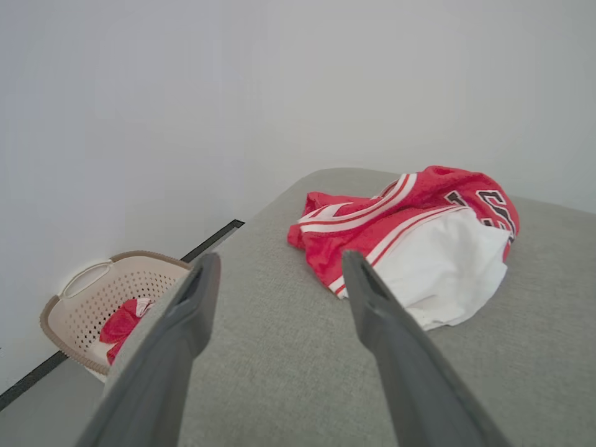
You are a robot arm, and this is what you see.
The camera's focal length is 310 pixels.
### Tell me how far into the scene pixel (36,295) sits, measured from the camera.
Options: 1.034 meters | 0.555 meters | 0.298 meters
0.555 meters

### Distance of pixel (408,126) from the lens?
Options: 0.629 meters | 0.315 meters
0.629 meters

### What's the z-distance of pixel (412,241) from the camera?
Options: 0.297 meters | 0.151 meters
0.297 meters

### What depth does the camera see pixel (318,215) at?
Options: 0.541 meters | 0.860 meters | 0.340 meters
0.340 meters

